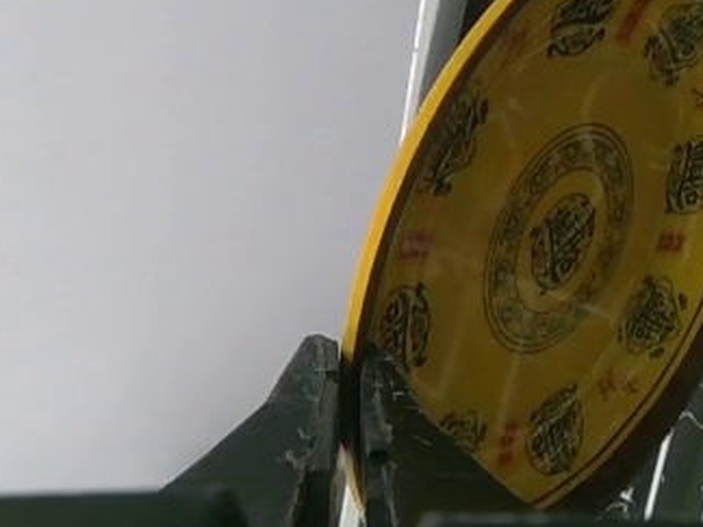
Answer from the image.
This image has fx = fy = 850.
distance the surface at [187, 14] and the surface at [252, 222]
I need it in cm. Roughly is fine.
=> I'd say 13 centimeters.
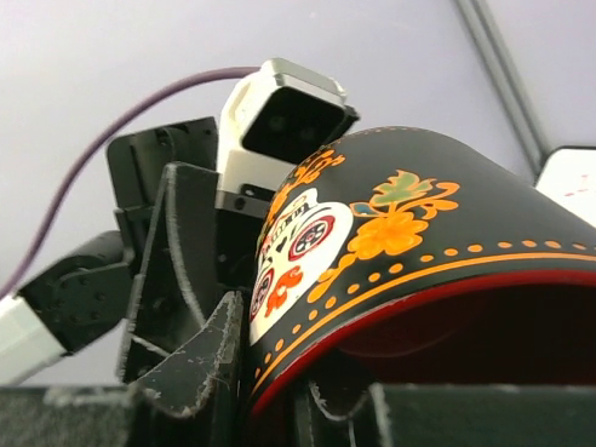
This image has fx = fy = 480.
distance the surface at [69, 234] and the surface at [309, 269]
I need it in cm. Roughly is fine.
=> I'd say 65 centimeters.
